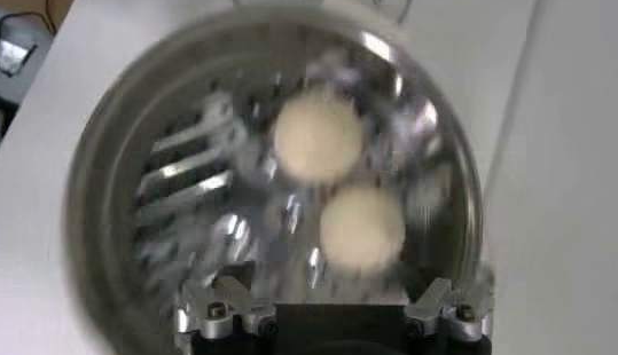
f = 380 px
the point at (541, 241) depth estimate:
56.1 centimetres.
closer: the point at (133, 299) or the point at (580, 127):
The point at (133, 299).
the point at (587, 40) range from camera:
61.8 centimetres.
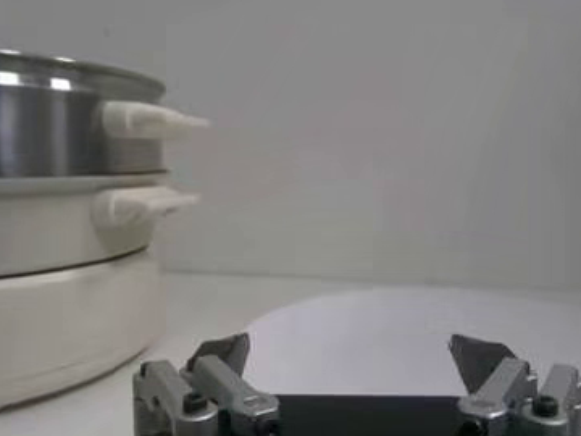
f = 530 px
the point at (144, 328) depth estimate:
42.5 centimetres.
closer: the point at (418, 301) or the point at (31, 186):
The point at (31, 186).
the point at (7, 302) range from camera:
32.7 centimetres.
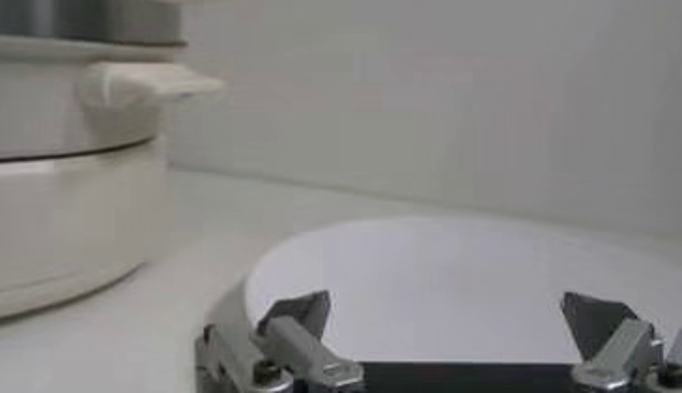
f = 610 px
the point at (258, 238) depth estimate:
51.2 centimetres.
closer: the point at (400, 356) or the point at (540, 158):
The point at (400, 356).
the point at (587, 141) range from camera:
62.8 centimetres.
